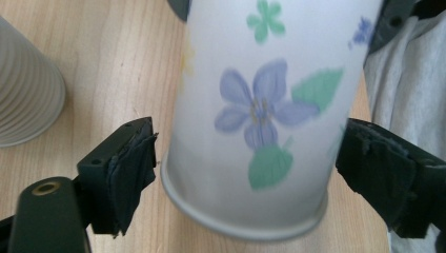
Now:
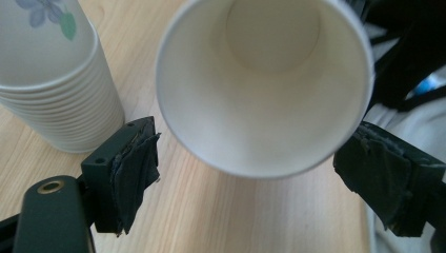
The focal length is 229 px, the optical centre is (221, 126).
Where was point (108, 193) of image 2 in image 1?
on the gripper
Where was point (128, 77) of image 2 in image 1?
[55, 24]
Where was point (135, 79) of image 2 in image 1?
[65, 26]
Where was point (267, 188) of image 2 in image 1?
hidden
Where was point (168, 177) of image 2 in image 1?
hidden
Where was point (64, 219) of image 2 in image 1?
on the gripper
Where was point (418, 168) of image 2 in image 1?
on the gripper
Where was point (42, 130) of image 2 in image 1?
out of view
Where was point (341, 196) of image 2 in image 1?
hidden
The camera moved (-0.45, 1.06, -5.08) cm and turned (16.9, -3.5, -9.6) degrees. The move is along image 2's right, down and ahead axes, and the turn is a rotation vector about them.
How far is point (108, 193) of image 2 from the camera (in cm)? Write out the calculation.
Same point in image 1: it moves with the camera, so can't triangulate
Estimated depth ~ 6.6 cm
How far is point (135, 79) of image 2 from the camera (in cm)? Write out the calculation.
Same point in image 1: (65, 26)
Lens distortion: small
Without the rotation = (65, 26) rotated by (-16.9, 3.5, 9.6) degrees = (108, 81)
Shift in x = 108 - 135 = -27 px
Pixels from centre = 108 - 221 = -113 px
Depth = (focal length * move right - pixels from centre * move ahead) / shift = (229 * (-0.45) - (-113) * (-5.08)) / (-27) = (-103.05 - 574.04) / (-27) = -677.09 / (-27) = 25.1 cm
